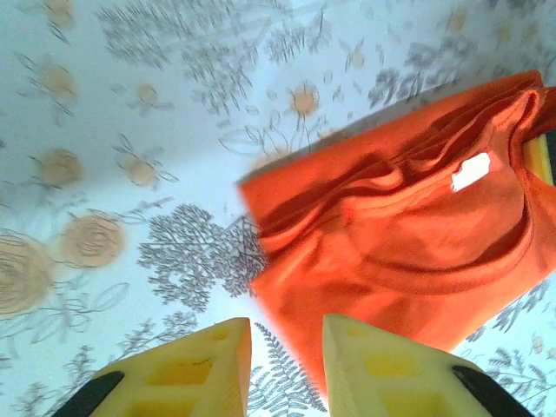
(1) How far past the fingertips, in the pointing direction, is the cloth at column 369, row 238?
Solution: 0.105 meters more.
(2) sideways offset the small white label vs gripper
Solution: 0.119 meters right, roughly.
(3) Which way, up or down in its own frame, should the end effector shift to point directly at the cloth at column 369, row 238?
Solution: Go down.
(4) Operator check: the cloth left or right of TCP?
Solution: From what I can see, right.
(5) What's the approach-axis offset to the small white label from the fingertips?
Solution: 0.133 meters along the approach axis.
